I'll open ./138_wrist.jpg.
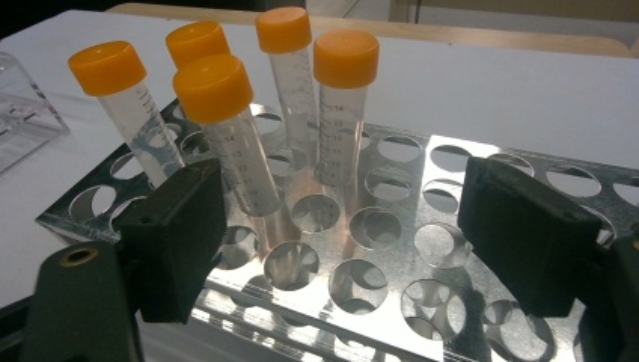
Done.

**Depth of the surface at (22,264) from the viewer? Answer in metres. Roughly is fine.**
Around 0.20 meters

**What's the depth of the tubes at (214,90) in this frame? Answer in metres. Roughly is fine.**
Around 0.09 meters

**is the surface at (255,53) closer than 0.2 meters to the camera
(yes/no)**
No

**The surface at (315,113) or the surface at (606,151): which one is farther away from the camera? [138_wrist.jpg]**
The surface at (606,151)

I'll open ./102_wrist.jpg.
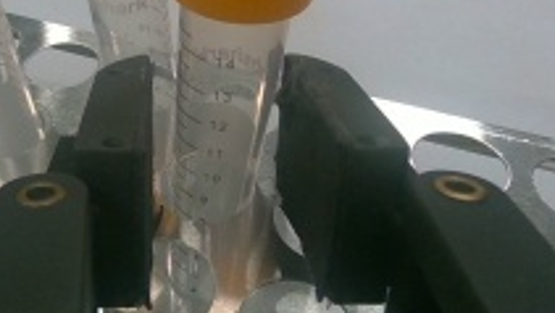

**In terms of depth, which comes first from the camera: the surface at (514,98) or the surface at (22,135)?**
The surface at (22,135)

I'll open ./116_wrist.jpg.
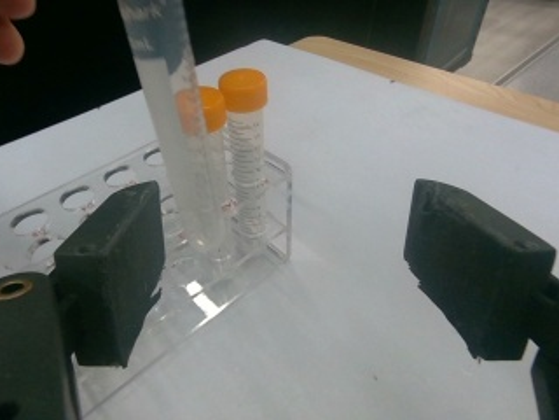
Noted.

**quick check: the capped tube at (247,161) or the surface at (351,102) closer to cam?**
The capped tube at (247,161)

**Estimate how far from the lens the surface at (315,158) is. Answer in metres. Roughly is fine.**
Around 0.32 meters

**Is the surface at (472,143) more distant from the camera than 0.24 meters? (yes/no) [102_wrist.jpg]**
No

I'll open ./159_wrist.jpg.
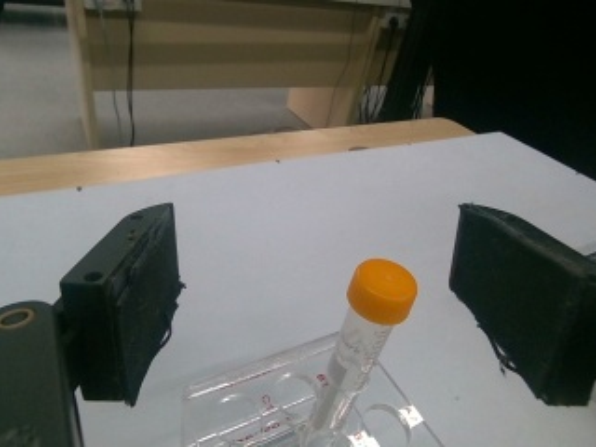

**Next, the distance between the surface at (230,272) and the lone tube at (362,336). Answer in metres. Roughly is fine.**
Around 0.17 meters

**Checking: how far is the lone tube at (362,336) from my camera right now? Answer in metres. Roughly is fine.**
Around 0.14 meters

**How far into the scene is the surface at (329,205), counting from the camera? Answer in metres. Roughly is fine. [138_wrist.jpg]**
Around 0.13 meters

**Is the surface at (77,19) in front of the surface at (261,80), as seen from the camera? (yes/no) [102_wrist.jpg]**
No

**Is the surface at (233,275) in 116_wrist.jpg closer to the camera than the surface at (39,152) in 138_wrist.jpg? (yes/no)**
Yes

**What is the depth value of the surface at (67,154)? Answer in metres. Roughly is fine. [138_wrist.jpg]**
Around 0.28 meters

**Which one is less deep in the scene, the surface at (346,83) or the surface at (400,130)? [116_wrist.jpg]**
The surface at (400,130)

